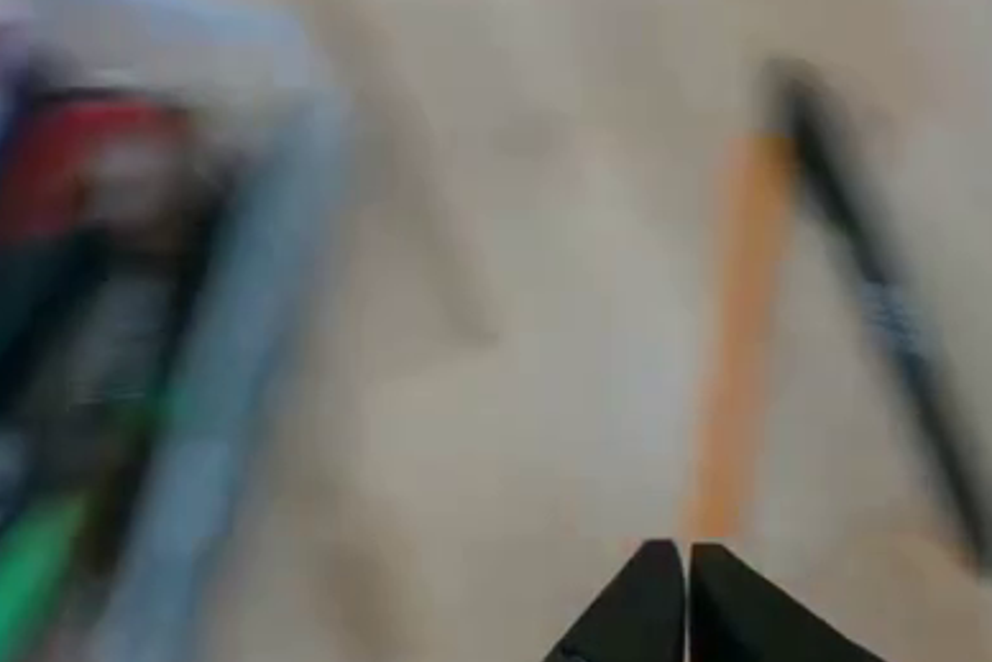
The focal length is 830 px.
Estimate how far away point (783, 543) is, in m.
0.21
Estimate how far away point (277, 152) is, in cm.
21.8
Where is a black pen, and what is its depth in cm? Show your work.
Location: (824, 159)
Endpoints: (783, 64), (991, 570)
Span in the image = √((991 − 783)² + (570 − 64)²) = 547 px
Physical span ≈ 14.4 cm
Depth = focal length × physical span / span in the image = 830 × 14.4 / 547 = 21.9 cm
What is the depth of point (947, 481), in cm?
21.2
